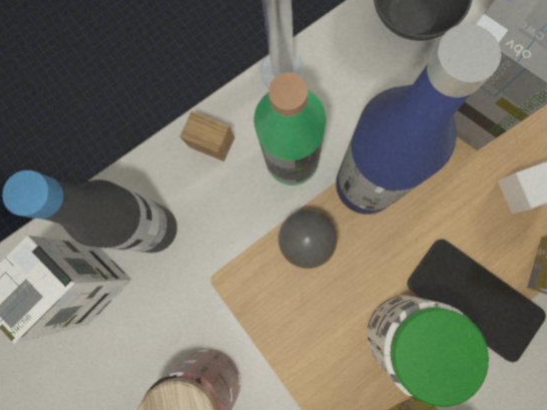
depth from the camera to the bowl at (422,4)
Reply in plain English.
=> About 51.8 centimeters from the camera.
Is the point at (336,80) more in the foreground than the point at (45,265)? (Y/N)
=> N.
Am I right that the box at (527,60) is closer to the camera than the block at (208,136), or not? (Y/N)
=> Y.
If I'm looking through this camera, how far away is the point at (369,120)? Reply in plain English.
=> Close to 29.3 centimeters.
